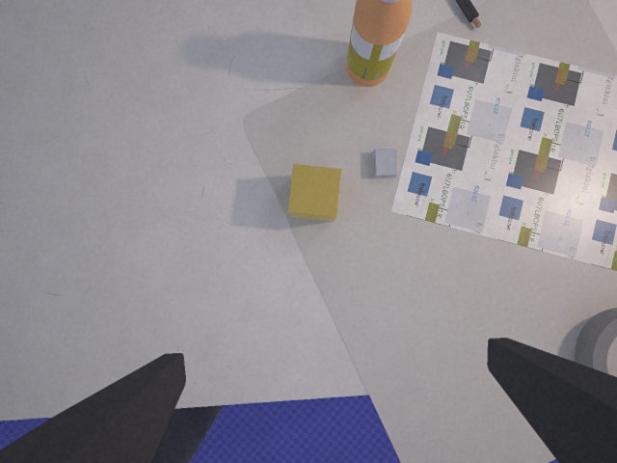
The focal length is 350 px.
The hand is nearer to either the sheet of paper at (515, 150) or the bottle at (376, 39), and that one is the bottle.
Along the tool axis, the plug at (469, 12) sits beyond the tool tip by 0.305 metres.
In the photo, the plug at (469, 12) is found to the right of the gripper.
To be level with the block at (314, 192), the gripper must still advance 0.233 metres.
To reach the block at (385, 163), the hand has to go right.
